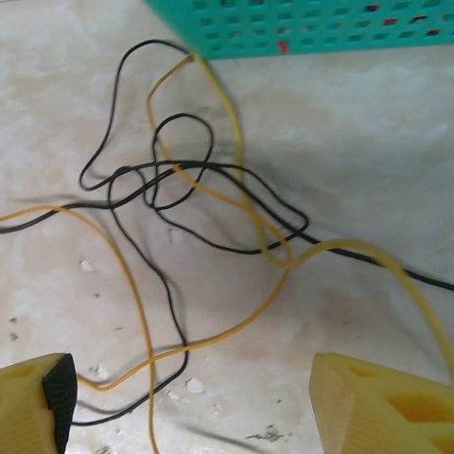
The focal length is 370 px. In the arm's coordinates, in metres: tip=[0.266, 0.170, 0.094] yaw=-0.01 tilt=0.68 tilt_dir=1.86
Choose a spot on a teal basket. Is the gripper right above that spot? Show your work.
Teal basket: at (313, 24)
Where the gripper would land: (234, 340)
Gap right in the image ~ 0.041 m
Gap up in the image ~ 0.130 m
Image right, in the arm's axes = (cos(yaw), sin(yaw)) = (cos(-0.01), sin(-0.01)) = (1.000, -0.010)
Image up, in the arm's axes = (-sin(yaw), cos(yaw)) = (0.010, 1.000)
Move = gap right * image right + gap up * image up = 0.041 * (1.000, -0.010) + 0.130 * (0.010, 1.000) = (0.042, 0.130) m
Goal = tip + move = (0.266, 0.170) + (0.042, 0.130) = (0.308, 0.300) m
Distance to move = sqrt(0.042**2 + 0.130**2) = 0.137 m
Lined up (within 0.02 m)? 0.137 >= 0.02, so no
